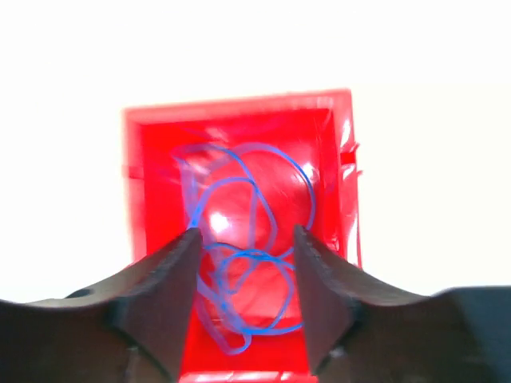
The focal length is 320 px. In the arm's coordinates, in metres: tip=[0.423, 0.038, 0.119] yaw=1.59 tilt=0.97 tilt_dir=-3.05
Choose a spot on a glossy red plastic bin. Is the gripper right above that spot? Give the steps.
Glossy red plastic bin: pixel (309, 125)
Going straight down, the gripper lands at: (263, 229)
Gap right in the picture: about 0.032 m
Gap up in the picture: about 0.062 m
Picture right, in the arm's axes = (cos(yaw), sin(yaw)) = (cos(1.59), sin(1.59)) = (-0.019, 1.000)
Picture up, in the arm's axes = (-sin(yaw), cos(yaw)) = (-1.000, -0.019)
Move = gap right * picture right + gap up * picture up = 0.032 * (-0.019, 1.000) + 0.062 * (-1.000, -0.019) = (-0.063, 0.031) m
Target = tip + move = (0.423, 0.038) + (-0.063, 0.031) = (0.360, 0.069) m
Length of the move = sqrt((-0.063)^2 + 0.031^2) = 0.070 m
Lined up (within 0.02 m)? 0.070 >= 0.02, so no
